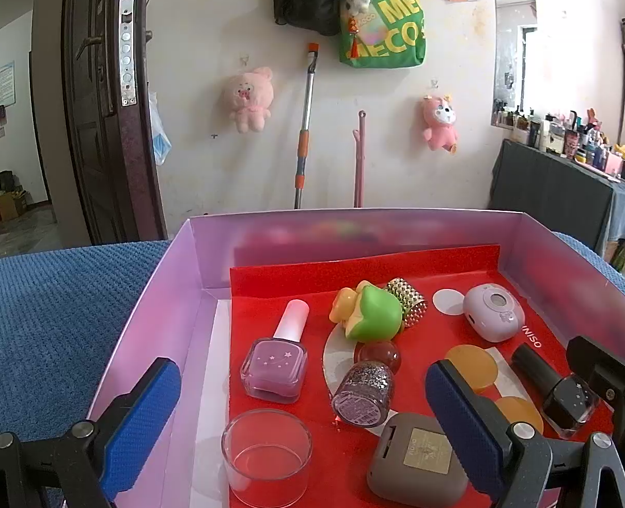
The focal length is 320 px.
500 millimeters — is the shallow pink box @ (201, 264) closer than that to the camera? Answer yes or no. Answer: yes
Please determine how far apart the studded gold cylinder @ (407, 301) and the glitter nail polish bottle @ (363, 391) are. In mm, please. Answer: ~91 millimeters
How far does the camera sit from the glitter nail polish bottle @ (363, 391) (mm)? Answer: ~147 millimeters
Camera-wise, the purple nail polish bottle @ (276, 368) or the studded gold cylinder @ (407, 301), which is closer? Answer: the purple nail polish bottle
How far into the scene is the brown rounded case @ (418, 461), counting from the camera (mm)? Answer: ~117 millimeters
Please report the distance between the lens and point (115, 285). In mm, please. Answer: ~270 millimeters
